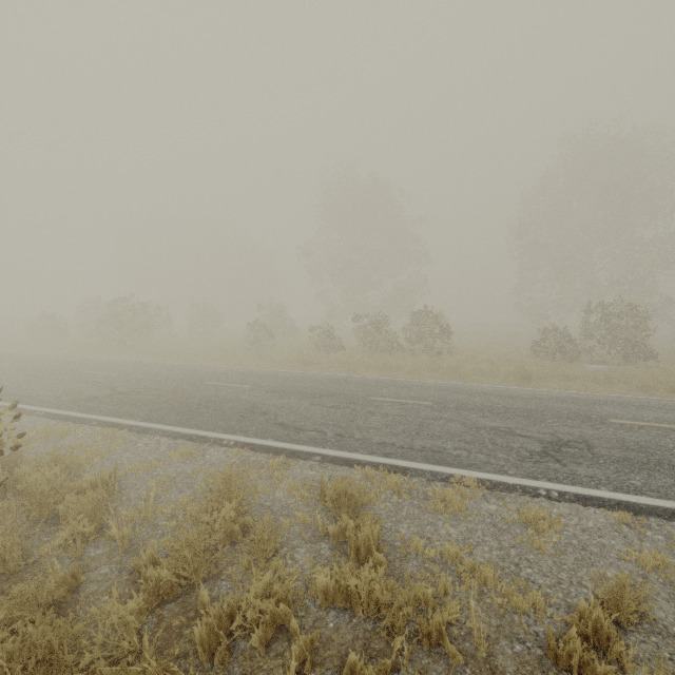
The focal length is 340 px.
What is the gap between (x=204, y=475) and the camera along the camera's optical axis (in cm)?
587

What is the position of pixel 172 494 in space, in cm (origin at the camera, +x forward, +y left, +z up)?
(529, 258, -245)

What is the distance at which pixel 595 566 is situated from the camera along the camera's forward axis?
385cm

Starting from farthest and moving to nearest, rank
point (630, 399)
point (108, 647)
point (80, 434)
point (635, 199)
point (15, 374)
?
point (635, 199) → point (15, 374) → point (630, 399) → point (80, 434) → point (108, 647)

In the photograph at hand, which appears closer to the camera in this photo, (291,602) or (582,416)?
(291,602)

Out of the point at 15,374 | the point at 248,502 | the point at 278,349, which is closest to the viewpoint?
the point at 248,502

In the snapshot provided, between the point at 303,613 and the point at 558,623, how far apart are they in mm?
2398

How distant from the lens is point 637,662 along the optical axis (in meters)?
2.81

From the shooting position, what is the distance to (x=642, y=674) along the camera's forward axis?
2.70m

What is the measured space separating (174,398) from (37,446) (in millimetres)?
3251

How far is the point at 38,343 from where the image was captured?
78.0ft

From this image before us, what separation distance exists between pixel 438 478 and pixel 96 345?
23747mm

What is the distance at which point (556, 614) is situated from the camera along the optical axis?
10.7 ft

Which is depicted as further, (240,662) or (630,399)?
(630,399)

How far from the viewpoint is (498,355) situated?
19.7 metres

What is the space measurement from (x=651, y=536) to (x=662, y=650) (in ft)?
6.27

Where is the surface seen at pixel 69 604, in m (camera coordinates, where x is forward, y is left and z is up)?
(3.42, 2.72, -2.71)

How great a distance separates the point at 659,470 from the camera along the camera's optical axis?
569cm

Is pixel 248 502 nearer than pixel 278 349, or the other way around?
pixel 248 502

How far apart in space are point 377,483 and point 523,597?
2392 mm
